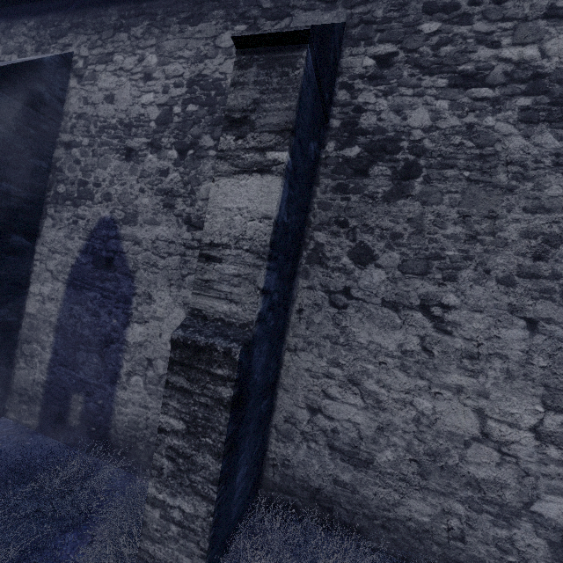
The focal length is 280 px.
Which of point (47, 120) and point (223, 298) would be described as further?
point (47, 120)

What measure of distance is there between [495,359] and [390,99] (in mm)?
2894

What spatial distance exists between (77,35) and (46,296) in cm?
419

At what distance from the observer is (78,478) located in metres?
3.09

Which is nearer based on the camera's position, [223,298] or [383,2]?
[223,298]

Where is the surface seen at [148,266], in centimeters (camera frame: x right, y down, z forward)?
(-183, -20, 386)

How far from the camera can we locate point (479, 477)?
266 cm

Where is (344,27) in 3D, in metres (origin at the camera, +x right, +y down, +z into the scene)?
(0.73, -2.94, 3.26)

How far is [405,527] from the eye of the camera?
2.80 m

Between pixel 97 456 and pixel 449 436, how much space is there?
4446 millimetres

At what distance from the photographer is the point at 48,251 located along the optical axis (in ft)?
14.4

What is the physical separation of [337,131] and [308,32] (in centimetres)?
117

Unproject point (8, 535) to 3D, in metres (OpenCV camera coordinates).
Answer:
(-2.28, 2.12, 2.35)

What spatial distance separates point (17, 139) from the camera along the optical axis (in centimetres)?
404

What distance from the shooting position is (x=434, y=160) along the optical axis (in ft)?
9.62

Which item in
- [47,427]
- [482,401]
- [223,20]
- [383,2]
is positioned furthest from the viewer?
[47,427]

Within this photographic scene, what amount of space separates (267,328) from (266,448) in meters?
1.62

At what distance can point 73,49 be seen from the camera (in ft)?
14.8

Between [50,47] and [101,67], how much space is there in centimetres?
127

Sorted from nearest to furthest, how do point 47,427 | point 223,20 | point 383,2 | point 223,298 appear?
point 223,298 < point 383,2 < point 223,20 < point 47,427

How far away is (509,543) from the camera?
2.56 m

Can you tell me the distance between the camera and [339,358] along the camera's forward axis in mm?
3078
